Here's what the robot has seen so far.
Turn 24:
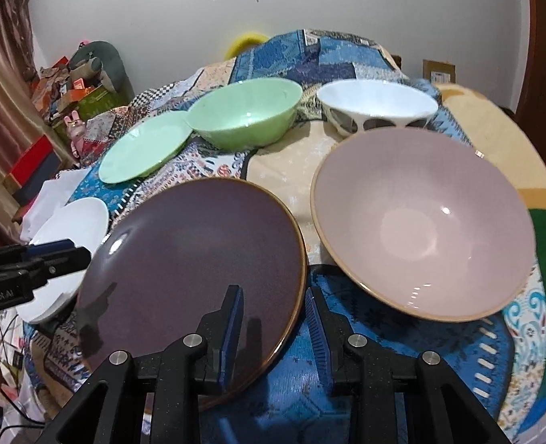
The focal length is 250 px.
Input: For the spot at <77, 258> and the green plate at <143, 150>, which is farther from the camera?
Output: green plate at <143, 150>
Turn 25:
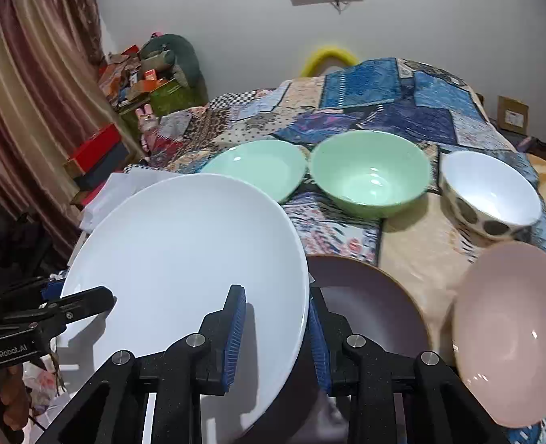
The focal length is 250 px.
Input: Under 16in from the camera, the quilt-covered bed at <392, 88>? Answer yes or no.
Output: No
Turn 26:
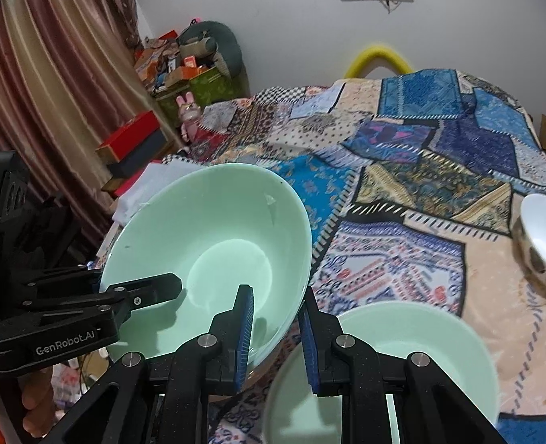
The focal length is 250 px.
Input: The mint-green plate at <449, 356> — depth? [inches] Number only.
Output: 5.8
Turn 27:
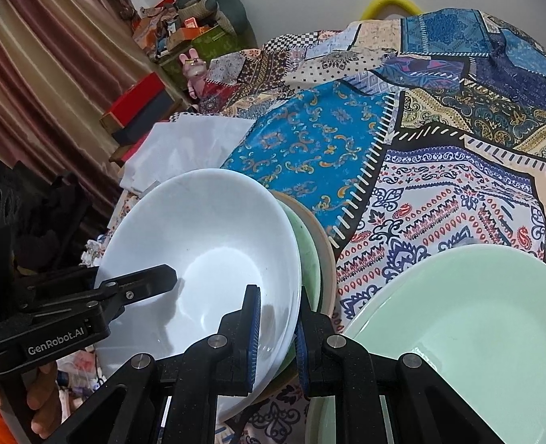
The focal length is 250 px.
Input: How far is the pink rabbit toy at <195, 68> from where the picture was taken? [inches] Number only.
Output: 31.3
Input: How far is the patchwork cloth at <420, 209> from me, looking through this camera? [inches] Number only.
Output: 6.6
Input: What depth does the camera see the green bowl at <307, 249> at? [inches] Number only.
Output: 5.5
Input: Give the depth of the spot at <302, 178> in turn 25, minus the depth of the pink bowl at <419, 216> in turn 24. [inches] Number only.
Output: 6.5
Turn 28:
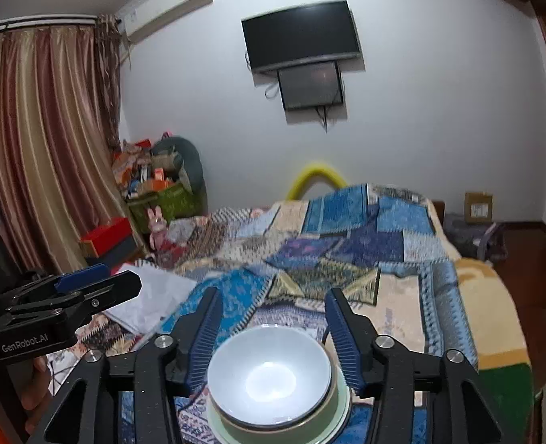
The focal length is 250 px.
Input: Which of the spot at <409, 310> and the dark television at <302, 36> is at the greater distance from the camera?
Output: dark television at <302, 36>
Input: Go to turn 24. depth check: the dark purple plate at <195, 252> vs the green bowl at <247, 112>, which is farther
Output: green bowl
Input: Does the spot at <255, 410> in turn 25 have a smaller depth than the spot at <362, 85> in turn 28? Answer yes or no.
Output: Yes
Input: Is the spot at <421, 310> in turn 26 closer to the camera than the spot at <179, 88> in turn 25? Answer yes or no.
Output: Yes
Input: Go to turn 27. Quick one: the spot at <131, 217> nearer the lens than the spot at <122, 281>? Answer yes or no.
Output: No
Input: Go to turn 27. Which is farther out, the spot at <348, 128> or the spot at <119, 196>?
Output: spot at <119, 196>
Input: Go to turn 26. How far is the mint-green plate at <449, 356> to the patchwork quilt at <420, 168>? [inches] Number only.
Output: 10.2
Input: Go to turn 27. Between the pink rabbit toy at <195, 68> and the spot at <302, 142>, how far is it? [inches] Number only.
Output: 31.4
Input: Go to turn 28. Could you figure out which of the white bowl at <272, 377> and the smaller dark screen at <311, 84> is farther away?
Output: smaller dark screen
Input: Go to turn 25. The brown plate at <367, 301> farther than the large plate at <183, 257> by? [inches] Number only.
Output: 1.1
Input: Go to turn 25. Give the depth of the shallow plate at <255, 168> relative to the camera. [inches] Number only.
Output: 16.1
